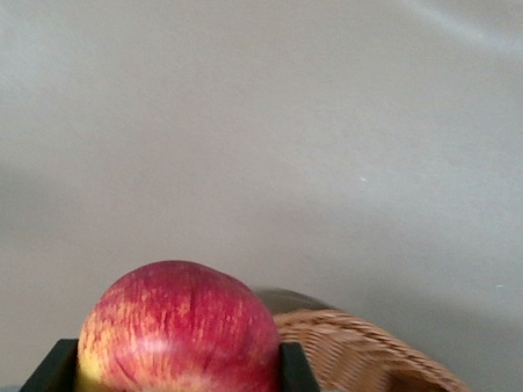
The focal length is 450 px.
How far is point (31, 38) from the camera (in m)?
0.44
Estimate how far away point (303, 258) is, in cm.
49.2
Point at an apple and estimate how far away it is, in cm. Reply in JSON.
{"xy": [176, 364], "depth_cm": 12.5}
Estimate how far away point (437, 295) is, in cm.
51.0
